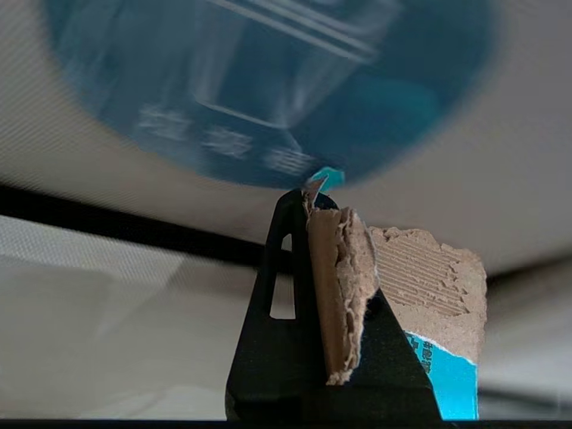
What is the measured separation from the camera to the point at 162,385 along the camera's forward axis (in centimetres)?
30.6

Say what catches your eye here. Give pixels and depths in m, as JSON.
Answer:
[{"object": "brown corrugated underside", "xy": [426, 280], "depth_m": 0.143}]

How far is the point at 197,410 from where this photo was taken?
0.39 m

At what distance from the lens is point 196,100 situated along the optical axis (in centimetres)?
9.3

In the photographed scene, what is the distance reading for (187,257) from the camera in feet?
0.51

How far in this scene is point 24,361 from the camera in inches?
9.58

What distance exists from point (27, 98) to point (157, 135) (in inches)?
1.22

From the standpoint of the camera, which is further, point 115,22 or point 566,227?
point 566,227

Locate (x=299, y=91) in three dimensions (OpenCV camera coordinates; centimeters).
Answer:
(0.3, -2.9, 9.1)

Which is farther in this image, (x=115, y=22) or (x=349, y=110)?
(x=349, y=110)

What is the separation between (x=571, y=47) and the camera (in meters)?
0.08

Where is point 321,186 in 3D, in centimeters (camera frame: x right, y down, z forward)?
(1.0, -0.8, 11.4)

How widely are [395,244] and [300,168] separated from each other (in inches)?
2.01

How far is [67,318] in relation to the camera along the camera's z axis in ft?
0.63

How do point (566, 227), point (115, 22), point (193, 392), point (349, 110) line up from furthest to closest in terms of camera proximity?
1. point (193, 392)
2. point (566, 227)
3. point (349, 110)
4. point (115, 22)

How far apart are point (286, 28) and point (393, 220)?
82 millimetres

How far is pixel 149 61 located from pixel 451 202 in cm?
9.9

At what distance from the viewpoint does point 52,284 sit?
0.16 metres
